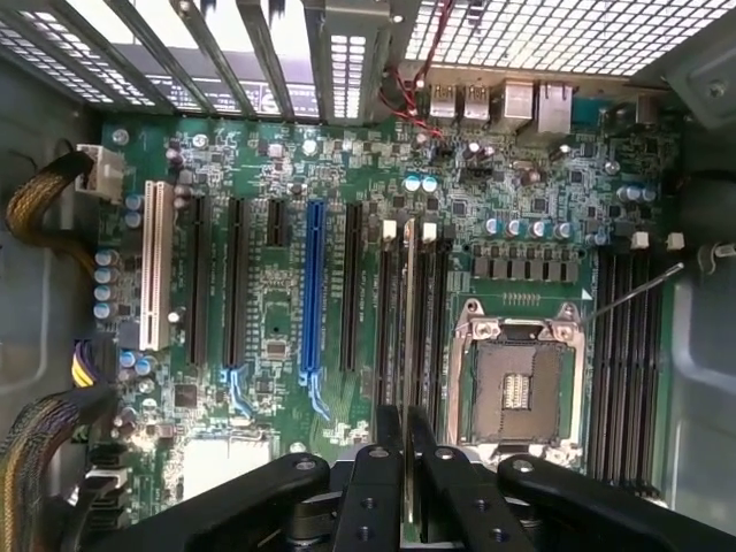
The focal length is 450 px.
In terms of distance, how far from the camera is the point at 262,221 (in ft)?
0.799

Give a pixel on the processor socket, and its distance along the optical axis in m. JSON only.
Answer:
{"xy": [512, 367], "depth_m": 0.251}

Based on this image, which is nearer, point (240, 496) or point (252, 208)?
point (240, 496)

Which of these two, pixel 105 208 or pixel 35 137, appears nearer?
pixel 35 137

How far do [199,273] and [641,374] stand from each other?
0.816 feet

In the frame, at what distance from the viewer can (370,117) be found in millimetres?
238

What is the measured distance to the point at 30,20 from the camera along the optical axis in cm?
14.9

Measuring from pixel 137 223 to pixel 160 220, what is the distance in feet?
0.052

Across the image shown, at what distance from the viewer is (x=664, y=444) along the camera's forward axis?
256 millimetres

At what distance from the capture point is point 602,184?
25.4 cm

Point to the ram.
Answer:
(408, 312)

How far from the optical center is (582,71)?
21.3 cm

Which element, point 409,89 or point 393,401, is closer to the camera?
point 409,89

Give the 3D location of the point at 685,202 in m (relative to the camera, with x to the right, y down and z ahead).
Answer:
(0.179, -0.044, 0.251)

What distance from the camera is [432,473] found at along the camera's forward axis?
9.9 cm

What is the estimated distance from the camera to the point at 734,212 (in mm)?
221

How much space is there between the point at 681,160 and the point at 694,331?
98 mm

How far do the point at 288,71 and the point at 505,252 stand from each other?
0.478 feet

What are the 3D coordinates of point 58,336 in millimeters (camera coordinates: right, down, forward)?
(-151, 27, 219)
